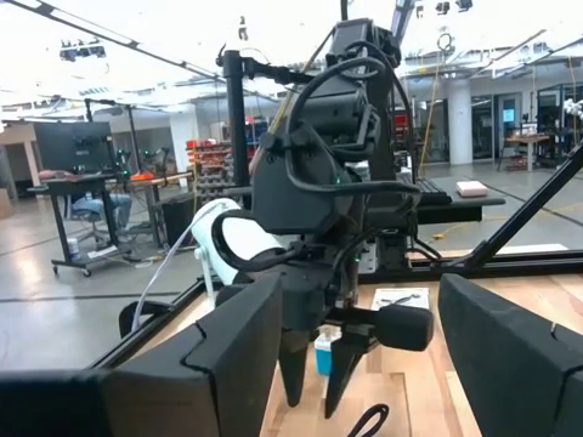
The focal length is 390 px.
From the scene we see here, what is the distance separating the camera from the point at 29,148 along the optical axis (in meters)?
5.18

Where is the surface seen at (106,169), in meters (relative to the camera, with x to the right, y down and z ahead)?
(-1.847, -0.492, 4.118)

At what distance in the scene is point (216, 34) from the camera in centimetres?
434.5

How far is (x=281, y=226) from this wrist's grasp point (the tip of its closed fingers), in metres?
0.16

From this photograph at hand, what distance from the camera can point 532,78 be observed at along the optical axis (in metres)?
4.21

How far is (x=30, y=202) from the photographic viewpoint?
214.94 inches

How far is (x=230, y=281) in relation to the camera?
0.60 m

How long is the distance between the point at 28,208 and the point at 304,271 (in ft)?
20.37

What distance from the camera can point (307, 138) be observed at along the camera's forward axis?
0.28 meters

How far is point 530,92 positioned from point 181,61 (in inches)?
158.29

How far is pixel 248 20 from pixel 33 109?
2.89 meters

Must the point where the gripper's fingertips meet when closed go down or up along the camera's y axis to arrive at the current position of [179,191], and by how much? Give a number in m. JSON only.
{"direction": "up", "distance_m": 0.331}

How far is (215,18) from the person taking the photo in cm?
427.9

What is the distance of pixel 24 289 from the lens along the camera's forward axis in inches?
150.35

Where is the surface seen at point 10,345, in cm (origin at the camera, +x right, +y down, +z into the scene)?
(-184.3, 83.8, 273.3)

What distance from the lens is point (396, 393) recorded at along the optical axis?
40.4 cm

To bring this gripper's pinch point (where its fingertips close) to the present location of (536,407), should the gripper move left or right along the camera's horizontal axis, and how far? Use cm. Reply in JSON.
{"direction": "right", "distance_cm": 2.1}

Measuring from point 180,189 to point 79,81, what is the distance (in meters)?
1.84

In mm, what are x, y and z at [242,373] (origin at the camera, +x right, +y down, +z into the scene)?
(-9, 28, 72)

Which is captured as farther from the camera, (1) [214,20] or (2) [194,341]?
(1) [214,20]

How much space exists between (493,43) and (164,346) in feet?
16.62

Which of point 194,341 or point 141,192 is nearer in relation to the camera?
point 194,341

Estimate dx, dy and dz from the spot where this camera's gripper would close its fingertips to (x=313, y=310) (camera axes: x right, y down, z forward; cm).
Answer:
(-0.4, 4.4, 16.7)

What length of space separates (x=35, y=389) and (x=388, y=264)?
716 millimetres

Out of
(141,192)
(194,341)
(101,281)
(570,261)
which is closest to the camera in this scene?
(194,341)

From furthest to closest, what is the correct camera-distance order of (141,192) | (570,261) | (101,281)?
1. (141,192)
2. (101,281)
3. (570,261)
